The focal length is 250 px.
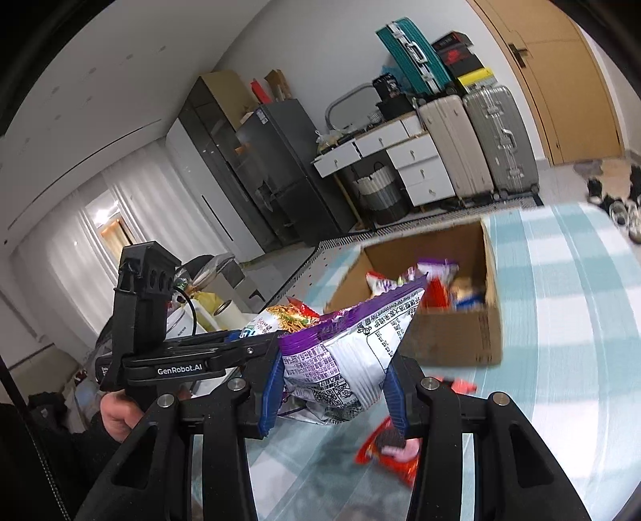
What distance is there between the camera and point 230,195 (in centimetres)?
269.9

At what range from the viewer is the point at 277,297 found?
1.929 metres

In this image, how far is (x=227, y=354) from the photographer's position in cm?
14.0

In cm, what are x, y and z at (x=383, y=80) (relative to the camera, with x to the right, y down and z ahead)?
(35.2, -134.4, 124.8)

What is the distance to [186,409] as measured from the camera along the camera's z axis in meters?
0.064

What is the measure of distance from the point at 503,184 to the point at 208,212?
3.455 meters

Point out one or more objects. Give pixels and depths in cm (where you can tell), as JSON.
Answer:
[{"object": "checked tablecloth", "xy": [561, 361]}, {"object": "red packet", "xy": [391, 449], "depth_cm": 17.9}]

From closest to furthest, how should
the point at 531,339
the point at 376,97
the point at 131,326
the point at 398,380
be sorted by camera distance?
the point at 398,380
the point at 131,326
the point at 531,339
the point at 376,97

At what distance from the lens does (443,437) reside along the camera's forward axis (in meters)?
0.051

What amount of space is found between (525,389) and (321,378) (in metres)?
0.220

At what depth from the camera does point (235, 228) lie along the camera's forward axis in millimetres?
3070

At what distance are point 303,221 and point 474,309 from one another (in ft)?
7.505

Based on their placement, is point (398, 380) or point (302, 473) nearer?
point (398, 380)

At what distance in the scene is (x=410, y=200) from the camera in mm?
1899

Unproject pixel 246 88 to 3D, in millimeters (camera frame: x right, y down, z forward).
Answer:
(-953, -2112, 2015)

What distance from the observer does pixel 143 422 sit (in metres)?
0.049

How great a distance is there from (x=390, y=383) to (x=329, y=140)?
7.026ft

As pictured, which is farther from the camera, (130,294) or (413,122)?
(413,122)
